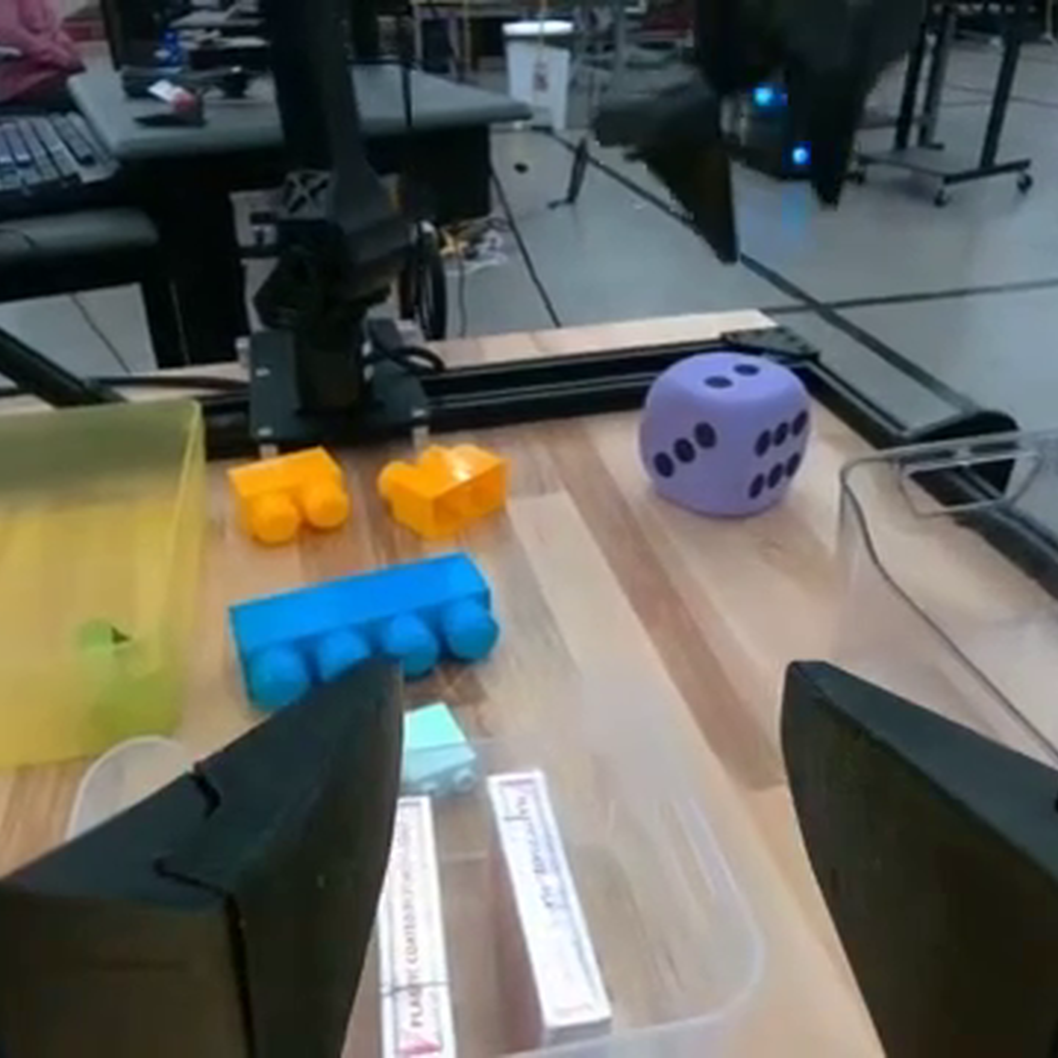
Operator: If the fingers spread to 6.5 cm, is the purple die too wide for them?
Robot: yes
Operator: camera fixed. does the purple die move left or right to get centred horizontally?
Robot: left
